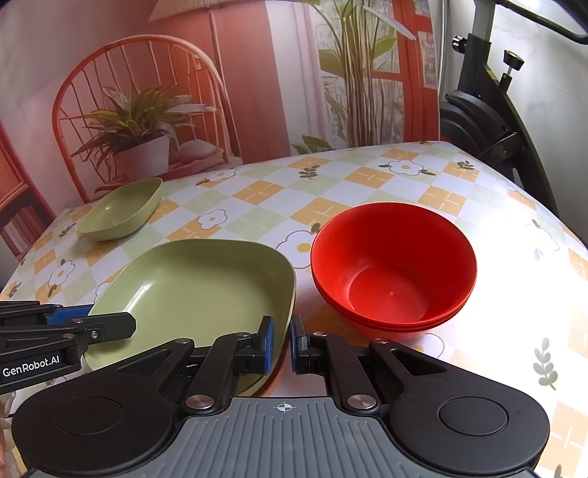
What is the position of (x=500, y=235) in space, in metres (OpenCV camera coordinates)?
(0.259, -0.025, 0.247)

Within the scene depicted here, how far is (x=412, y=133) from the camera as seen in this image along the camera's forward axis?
1.930ft

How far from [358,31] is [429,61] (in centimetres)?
19.7

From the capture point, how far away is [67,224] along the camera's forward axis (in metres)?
0.464

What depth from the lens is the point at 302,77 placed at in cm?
50.0

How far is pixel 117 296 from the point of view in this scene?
18.1 centimetres

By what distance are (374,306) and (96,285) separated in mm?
327

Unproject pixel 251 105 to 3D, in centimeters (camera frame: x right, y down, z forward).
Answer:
(-6.5, -32.8, 53.1)

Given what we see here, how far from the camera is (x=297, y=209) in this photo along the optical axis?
13.45 inches

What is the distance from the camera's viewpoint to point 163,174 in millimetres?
591

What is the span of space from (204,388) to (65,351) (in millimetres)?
105

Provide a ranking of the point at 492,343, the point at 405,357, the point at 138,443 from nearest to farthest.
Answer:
the point at 138,443 → the point at 405,357 → the point at 492,343

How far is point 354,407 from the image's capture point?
53 millimetres

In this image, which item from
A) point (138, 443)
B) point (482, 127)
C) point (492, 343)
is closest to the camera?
point (138, 443)

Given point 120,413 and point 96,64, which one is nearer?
point 120,413

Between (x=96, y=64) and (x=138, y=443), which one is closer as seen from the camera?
(x=138, y=443)

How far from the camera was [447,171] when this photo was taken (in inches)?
14.38

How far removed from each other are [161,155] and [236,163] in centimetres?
18.1

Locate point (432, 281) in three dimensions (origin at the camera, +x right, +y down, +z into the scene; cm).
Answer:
(12.3, 2.1, 19.9)

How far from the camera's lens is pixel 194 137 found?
559mm

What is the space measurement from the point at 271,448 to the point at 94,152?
2.296 feet

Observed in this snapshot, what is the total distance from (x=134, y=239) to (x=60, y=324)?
0.862 ft
